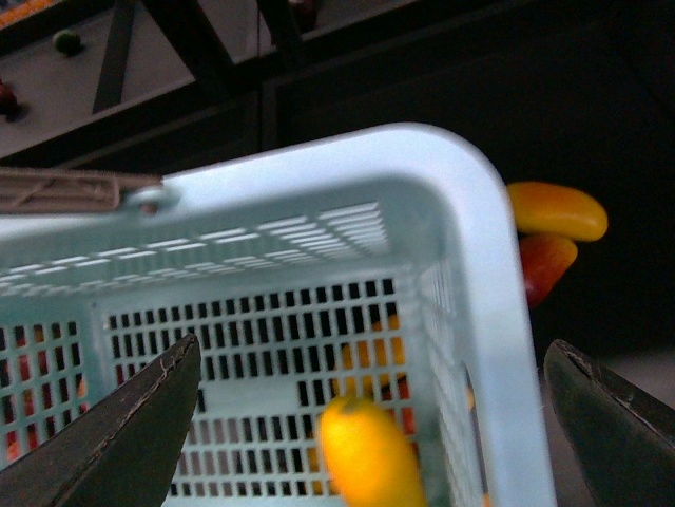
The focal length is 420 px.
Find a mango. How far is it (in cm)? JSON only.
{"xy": [369, 459], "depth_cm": 29.2}
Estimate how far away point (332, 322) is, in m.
0.365
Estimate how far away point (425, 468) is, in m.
0.324
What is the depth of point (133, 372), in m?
0.408
